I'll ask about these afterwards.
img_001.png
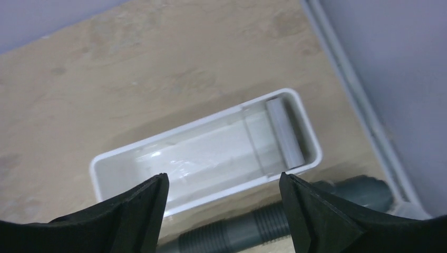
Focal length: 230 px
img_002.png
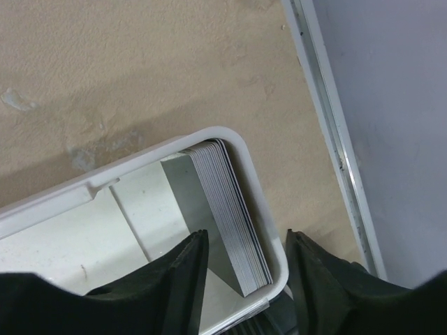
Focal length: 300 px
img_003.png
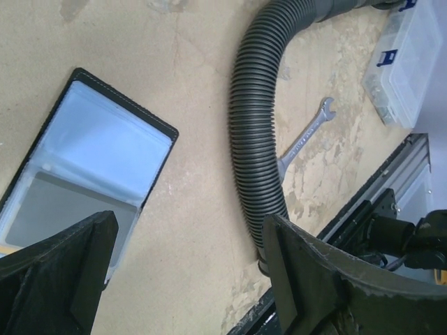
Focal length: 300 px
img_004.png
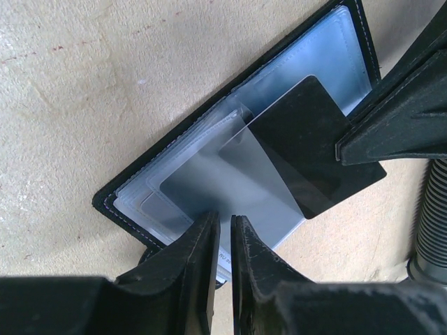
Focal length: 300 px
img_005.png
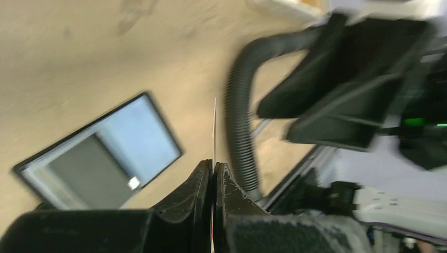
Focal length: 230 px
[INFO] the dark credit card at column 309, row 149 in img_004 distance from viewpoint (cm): 14.7
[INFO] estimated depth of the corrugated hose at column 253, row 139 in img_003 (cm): 31.0
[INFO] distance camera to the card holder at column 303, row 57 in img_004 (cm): 14.0
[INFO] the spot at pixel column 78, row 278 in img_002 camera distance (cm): 18.8
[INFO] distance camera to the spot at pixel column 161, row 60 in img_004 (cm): 12.3
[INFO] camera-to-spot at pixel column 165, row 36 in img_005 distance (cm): 31.7
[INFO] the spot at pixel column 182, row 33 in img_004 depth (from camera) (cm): 12.2
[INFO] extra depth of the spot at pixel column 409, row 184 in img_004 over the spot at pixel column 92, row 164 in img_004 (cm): 11.4
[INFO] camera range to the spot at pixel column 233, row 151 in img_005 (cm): 38.7
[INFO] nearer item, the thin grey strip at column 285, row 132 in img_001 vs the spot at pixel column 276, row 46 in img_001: thin grey strip at column 285, row 132 in img_001
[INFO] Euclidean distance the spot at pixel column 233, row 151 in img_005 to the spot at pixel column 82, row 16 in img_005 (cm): 27.3
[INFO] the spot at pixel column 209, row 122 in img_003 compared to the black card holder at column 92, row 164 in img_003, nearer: black card holder at column 92, row 164 in img_003
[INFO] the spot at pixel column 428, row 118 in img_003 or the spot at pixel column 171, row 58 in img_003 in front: spot at pixel column 171, row 58 in img_003
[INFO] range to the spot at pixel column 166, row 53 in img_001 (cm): 36.6
